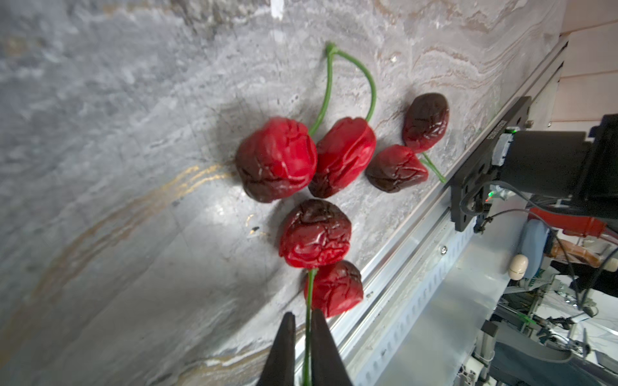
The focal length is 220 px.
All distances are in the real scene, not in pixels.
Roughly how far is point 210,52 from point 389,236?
0.154 m

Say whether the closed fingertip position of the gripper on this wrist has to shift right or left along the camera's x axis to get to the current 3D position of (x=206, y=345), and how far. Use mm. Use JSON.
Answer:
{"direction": "left", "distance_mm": 41}

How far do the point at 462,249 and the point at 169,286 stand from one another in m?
0.325

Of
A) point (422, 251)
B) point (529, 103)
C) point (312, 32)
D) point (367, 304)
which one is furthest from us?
point (529, 103)

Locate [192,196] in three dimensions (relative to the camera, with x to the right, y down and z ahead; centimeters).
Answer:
(-3.9, -0.1, 7.6)

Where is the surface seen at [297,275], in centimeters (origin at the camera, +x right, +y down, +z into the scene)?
(-0.3, 3.8, 11.6)

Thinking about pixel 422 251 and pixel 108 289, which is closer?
pixel 108 289

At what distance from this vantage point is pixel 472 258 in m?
0.320

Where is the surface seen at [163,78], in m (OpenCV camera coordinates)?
(-0.041, -0.033, 0.064)

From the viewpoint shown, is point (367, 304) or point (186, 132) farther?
point (367, 304)

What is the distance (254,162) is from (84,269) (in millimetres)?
57

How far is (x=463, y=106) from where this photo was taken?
7.39 inches

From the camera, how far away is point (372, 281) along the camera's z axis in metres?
0.167

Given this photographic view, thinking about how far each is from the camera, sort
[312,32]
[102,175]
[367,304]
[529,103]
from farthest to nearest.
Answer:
[529,103] → [367,304] → [312,32] → [102,175]

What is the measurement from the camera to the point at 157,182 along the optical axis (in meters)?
0.069

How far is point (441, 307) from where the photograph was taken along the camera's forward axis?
287 mm

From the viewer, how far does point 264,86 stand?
0.082 m

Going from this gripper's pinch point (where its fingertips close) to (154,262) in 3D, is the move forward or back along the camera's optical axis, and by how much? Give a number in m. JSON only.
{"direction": "back", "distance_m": 0.020}

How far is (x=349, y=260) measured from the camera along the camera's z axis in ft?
0.462

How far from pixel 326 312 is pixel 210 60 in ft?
0.359

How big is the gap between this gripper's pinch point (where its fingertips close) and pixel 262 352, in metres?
0.038

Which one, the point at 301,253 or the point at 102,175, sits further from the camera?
the point at 301,253

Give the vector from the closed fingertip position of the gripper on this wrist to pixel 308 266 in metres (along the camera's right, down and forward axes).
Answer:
(0.003, -0.023, 0.001)

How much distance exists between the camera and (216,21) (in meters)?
0.068

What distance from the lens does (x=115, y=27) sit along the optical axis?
5.6 cm

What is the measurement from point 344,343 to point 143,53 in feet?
0.620
